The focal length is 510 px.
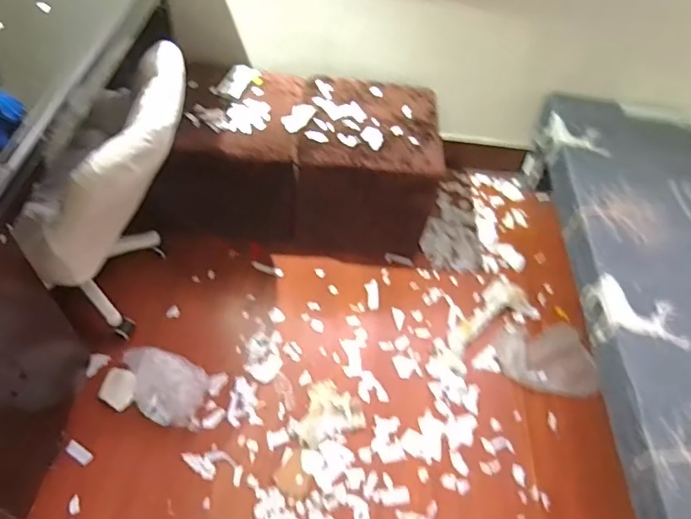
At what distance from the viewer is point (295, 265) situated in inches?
63.07

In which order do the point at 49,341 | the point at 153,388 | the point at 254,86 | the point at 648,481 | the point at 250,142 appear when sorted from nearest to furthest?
the point at 648,481 → the point at 49,341 → the point at 153,388 → the point at 250,142 → the point at 254,86

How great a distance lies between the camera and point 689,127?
161.7 cm

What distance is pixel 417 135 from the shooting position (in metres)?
1.474

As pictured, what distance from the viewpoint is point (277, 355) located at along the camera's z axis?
1.412 meters

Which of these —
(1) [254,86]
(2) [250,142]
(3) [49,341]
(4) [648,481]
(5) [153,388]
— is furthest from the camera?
(1) [254,86]

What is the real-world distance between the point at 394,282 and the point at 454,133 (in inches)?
26.80

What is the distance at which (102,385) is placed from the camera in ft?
4.282

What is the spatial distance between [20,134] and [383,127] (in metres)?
0.948

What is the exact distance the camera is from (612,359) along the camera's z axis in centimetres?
112.5

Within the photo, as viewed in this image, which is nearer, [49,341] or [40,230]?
[40,230]

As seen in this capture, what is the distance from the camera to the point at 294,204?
1.489m

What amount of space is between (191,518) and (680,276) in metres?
1.269

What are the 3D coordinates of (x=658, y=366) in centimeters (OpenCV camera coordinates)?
(66.9, 22.9, 109.1)

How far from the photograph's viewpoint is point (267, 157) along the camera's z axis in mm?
1383

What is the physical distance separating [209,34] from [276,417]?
45.64 inches

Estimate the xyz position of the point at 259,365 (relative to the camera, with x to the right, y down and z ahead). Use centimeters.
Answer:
(-23.4, 28.9, 139.2)

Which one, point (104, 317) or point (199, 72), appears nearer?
point (104, 317)

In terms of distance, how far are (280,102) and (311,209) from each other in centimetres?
33.8

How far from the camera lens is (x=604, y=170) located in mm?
1464

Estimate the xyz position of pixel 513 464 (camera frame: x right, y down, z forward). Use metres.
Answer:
(0.417, 0.509, 1.267)

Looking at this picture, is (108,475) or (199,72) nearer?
(108,475)

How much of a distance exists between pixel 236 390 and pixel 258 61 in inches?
40.47
